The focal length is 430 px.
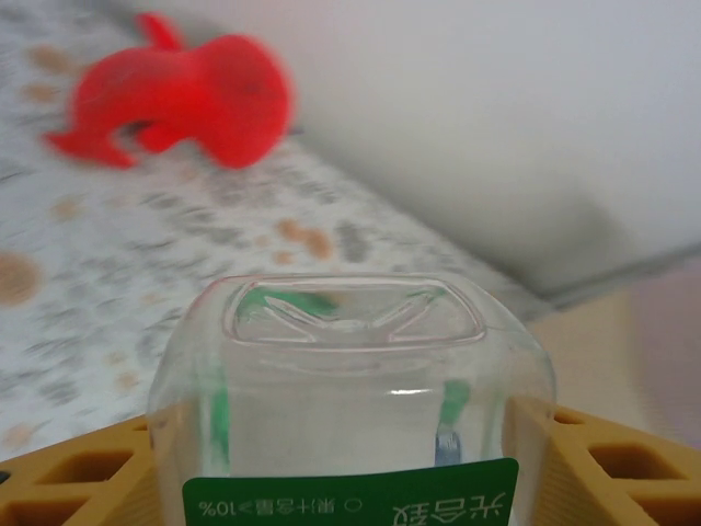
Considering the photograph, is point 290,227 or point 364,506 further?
point 290,227

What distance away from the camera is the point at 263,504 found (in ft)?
0.20

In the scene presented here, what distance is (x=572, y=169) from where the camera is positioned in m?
0.63

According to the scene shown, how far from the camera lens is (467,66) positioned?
0.50m

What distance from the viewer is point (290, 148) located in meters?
0.54

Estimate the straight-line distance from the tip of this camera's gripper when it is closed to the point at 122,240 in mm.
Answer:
325

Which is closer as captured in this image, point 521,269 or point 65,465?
point 65,465

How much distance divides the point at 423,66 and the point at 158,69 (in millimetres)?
291

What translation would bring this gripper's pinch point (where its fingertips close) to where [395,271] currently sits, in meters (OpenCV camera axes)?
(0.066, -0.024, 0.494)

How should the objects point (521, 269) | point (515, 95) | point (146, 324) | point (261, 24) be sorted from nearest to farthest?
point (146, 324) → point (261, 24) → point (515, 95) → point (521, 269)

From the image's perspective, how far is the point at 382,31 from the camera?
465 mm

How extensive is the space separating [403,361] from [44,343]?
1.034 feet

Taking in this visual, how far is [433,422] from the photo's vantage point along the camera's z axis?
65 millimetres

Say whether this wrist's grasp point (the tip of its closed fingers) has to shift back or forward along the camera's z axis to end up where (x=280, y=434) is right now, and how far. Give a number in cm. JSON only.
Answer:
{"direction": "back", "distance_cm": 3.0}

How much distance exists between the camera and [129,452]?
7.0 centimetres

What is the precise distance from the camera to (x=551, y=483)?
0.240 feet

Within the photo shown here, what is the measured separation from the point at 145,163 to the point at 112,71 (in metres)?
0.08

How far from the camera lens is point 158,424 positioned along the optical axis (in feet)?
0.23

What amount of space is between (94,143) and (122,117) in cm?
3.1

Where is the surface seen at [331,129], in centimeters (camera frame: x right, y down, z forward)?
(-2.0, -18.1, 58.5)

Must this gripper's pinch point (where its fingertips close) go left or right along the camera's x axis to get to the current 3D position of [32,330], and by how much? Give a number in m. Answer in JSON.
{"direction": "left", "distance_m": 0.216}

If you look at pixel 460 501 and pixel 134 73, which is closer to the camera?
pixel 460 501

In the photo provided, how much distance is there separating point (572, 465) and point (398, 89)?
522 mm

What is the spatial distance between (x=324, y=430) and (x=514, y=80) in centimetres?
54.5

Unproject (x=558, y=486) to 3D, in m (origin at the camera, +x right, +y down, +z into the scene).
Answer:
(0.035, 0.037, 0.071)

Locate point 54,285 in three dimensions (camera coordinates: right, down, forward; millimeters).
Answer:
(-212, 16, 310)

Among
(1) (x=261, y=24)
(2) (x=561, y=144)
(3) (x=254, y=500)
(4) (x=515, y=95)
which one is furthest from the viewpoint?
(2) (x=561, y=144)
